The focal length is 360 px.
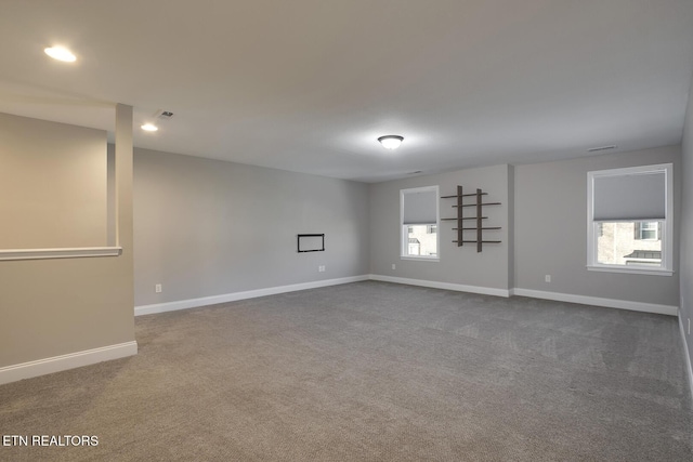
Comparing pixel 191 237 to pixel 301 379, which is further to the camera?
pixel 191 237

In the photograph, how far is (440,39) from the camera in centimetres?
225

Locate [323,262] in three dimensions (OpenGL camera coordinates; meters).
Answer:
(-0.49, -0.66, -7.55)

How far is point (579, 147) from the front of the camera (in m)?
5.05

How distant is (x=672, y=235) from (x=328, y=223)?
18.4 feet

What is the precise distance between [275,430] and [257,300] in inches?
160

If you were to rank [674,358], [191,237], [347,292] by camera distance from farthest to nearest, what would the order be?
1. [347,292]
2. [191,237]
3. [674,358]

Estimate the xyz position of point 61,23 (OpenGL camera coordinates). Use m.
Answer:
(-1.68, 1.22, -2.10)

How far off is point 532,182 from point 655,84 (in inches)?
135

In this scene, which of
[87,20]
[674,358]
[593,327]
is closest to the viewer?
[87,20]

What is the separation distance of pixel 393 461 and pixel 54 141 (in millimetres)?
4528

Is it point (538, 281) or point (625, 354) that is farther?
point (538, 281)

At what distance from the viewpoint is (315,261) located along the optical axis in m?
7.39

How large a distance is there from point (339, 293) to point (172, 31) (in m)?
5.13

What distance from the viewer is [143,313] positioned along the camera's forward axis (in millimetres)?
5031

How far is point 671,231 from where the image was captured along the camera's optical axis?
494cm

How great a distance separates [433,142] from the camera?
15.7ft

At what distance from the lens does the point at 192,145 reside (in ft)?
16.2

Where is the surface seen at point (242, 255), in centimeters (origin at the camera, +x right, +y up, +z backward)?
(-181, -43, -616)

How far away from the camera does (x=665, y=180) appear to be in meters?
5.05

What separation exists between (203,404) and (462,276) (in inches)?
217

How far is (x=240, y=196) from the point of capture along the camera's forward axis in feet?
20.2

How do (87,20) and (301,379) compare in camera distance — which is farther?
(301,379)
